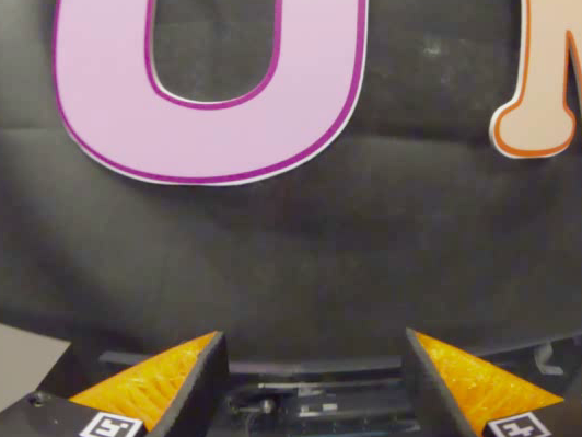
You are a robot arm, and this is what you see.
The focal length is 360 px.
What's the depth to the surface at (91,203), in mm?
The distance between the lens and the surface at (91,203) is 293 millimetres.
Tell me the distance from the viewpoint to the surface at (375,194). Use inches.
In this image, the depth of the surface at (375,194) is roughly 11.4 inches.
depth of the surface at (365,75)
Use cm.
The depth of the surface at (365,75) is 24.0 centimetres.
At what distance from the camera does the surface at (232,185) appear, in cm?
The distance from the camera to the surface at (232,185) is 28.6 centimetres.
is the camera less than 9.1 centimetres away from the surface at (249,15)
no
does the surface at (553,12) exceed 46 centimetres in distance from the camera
no
